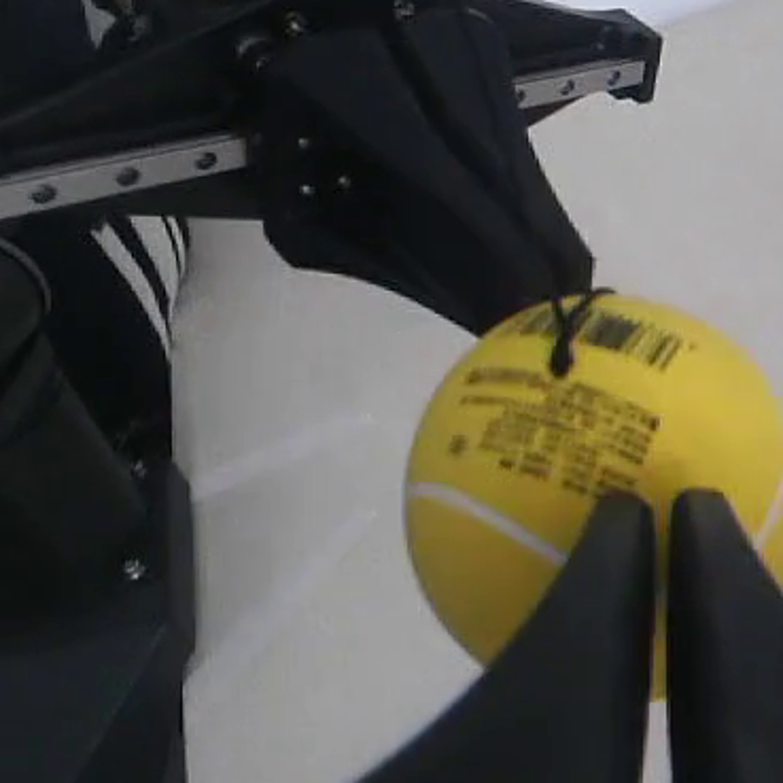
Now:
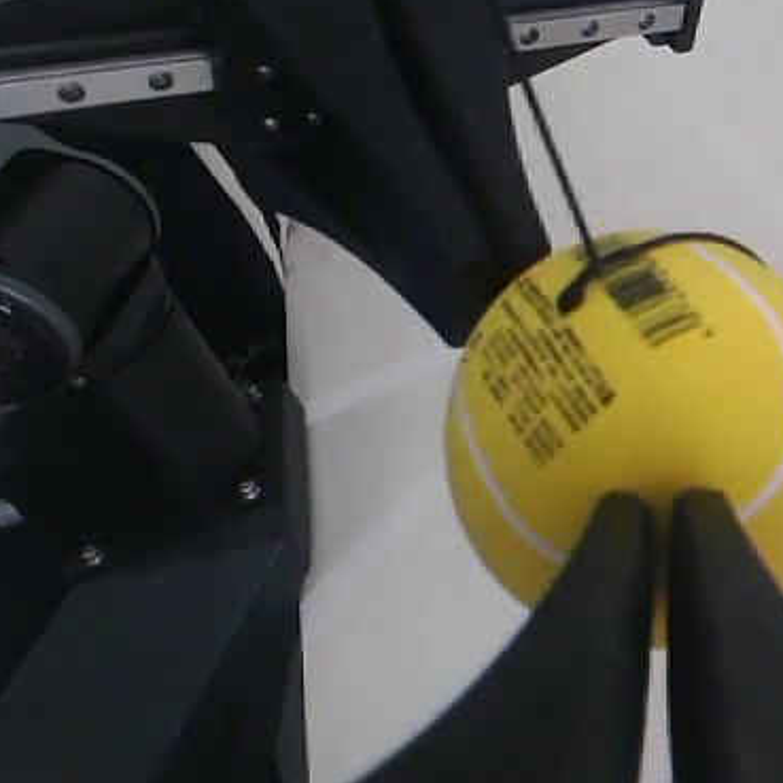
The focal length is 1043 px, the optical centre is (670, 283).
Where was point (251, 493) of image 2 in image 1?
[135, 572]
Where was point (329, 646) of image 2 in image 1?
[213, 728]
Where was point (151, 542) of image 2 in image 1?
[27, 624]
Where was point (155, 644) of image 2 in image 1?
[31, 729]
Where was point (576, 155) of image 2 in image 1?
hidden
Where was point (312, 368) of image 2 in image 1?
[199, 444]
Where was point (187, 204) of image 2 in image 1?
[74, 278]
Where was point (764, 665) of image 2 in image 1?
on the gripper
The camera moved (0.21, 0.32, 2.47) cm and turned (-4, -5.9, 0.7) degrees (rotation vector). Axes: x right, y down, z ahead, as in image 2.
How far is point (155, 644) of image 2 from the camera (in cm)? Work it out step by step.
Match in image 1: (31, 729)
Lens distortion: small
Without the rotation = (31, 729) rotated by (4, 5.9, -0.7) degrees = (189, 631)
Disparity in x = 189 - 155 = 34 px
Pixels from centre = 189 - 670 = -481 px
Depth = (focal length × move right - pixels from centre × move ahead) / disparity = (1043 × 0.21 - (-481) × 2.47) / 34 = (219.03 - (-1188.07)) / 34 = 1407.1 / 34 = 41.4 cm
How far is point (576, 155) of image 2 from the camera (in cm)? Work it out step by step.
Match in image 1: hidden, so can't triangulate
Estimated depth ≈ 70.6 cm
